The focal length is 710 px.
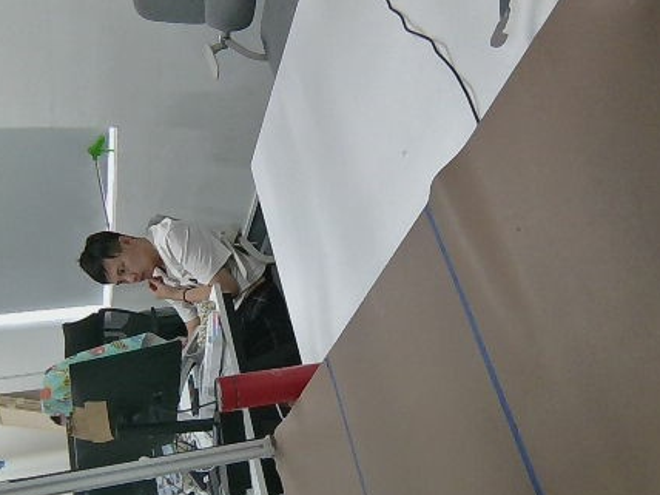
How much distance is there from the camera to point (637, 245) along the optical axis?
0.517 metres

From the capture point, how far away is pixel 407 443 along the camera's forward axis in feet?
2.870

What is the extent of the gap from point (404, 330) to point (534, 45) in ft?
1.247

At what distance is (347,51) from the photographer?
1207 mm

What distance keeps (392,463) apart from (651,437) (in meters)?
0.458

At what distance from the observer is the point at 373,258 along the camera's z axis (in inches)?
45.96

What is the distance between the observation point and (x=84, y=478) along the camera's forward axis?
49.26 inches

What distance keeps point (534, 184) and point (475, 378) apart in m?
0.219

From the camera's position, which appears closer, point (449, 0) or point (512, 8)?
point (512, 8)

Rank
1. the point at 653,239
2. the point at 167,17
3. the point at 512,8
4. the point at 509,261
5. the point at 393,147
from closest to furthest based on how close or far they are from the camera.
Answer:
the point at 653,239
the point at 509,261
the point at 512,8
the point at 393,147
the point at 167,17

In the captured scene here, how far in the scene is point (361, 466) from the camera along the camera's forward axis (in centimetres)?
101.4

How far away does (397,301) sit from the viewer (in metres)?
0.874

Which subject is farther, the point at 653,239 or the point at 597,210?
the point at 597,210

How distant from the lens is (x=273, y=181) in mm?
1621

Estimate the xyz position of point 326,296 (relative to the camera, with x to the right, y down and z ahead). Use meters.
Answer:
(-0.007, 0.096, 1.372)

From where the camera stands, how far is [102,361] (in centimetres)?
201.8

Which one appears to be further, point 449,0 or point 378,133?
point 378,133

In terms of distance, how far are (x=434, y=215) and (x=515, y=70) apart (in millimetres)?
192

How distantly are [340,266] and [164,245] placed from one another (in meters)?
1.395

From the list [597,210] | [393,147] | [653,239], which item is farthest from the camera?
[393,147]

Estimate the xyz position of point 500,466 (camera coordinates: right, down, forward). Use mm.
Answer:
(169, 217, 695)

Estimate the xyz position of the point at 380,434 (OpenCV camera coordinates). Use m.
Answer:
(0.068, 0.252, 0.950)

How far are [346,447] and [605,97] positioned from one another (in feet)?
2.276
